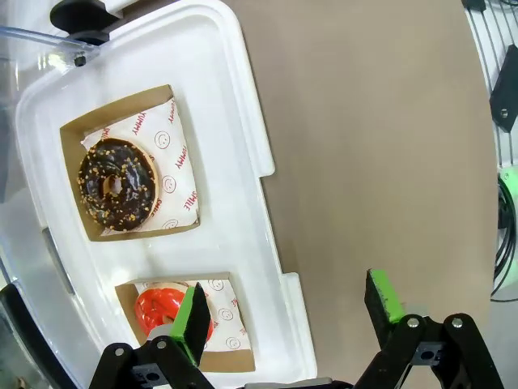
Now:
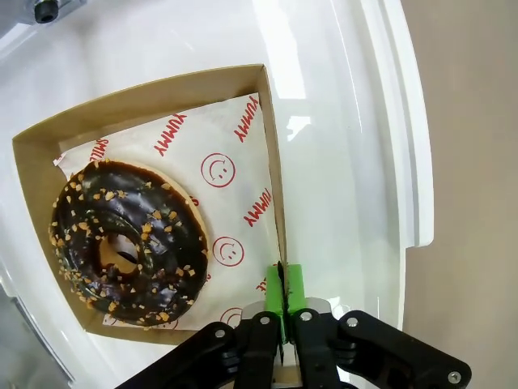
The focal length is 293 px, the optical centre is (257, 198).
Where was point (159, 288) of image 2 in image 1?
[129, 198]
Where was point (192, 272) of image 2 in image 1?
[145, 189]
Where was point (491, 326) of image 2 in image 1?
[380, 265]
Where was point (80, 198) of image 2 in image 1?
[94, 155]
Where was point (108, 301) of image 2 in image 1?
[104, 211]
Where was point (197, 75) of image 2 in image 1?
[148, 93]
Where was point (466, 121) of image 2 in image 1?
[308, 102]
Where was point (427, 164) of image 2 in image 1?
[260, 127]
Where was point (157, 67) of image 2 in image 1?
[134, 89]
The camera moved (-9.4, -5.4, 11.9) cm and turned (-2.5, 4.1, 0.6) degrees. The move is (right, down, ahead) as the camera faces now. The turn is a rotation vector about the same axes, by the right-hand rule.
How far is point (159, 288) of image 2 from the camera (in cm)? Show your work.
In image 1: (129, 198)
Lens distortion: too large to triangulate
Estimated depth ≈ 13.5 cm
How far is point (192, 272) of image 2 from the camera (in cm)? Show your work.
In image 1: (145, 189)
Lens distortion: too large to triangulate
Estimated depth ≈ 13.6 cm
